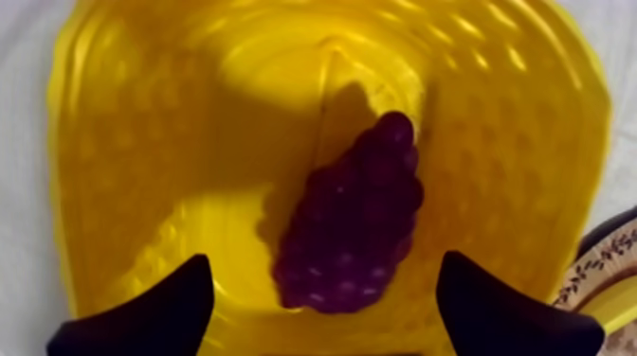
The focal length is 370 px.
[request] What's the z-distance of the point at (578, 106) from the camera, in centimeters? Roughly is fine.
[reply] 10 centimeters
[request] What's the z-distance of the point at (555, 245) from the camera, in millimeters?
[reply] 118 millimeters
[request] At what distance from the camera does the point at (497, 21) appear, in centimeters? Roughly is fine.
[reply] 11 centimeters
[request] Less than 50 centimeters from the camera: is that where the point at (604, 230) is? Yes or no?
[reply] Yes
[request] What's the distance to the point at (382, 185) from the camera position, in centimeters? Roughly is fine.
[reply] 17 centimeters
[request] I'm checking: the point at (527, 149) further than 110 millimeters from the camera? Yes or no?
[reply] Yes
